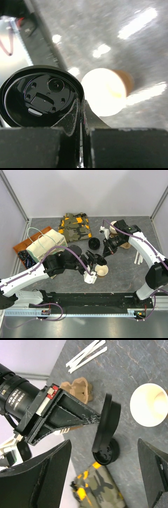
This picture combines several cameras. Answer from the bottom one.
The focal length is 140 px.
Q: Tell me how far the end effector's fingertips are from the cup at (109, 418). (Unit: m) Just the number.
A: 0.038
